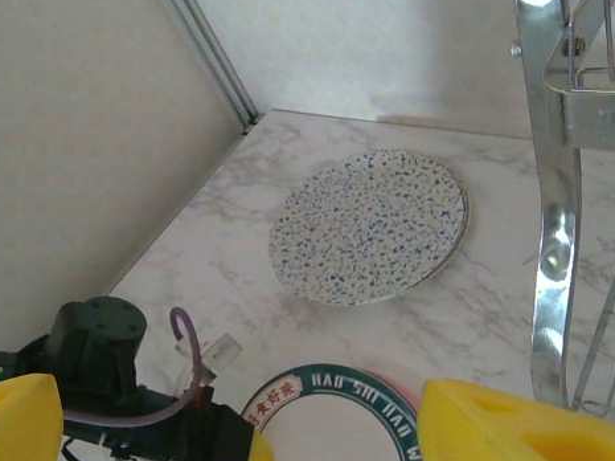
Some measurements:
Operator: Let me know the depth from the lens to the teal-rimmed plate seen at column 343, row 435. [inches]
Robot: Around 20.3 inches.
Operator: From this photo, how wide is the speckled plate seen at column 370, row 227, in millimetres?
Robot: 255 millimetres, roughly.
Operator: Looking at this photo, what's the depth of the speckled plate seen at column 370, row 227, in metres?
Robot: Roughly 0.662 metres from the viewpoint.
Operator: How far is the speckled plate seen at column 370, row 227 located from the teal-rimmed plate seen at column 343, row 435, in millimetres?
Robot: 256 millimetres or so.
